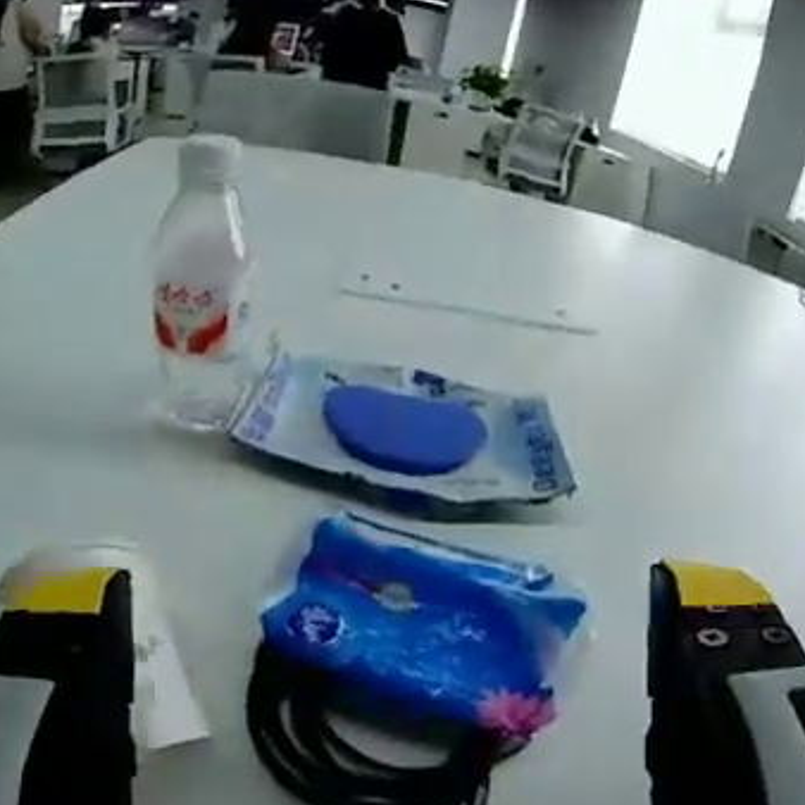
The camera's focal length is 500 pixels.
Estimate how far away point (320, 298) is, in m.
0.471
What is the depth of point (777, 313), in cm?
86.0
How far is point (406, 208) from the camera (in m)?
0.768
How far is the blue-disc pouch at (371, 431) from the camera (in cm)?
31.0
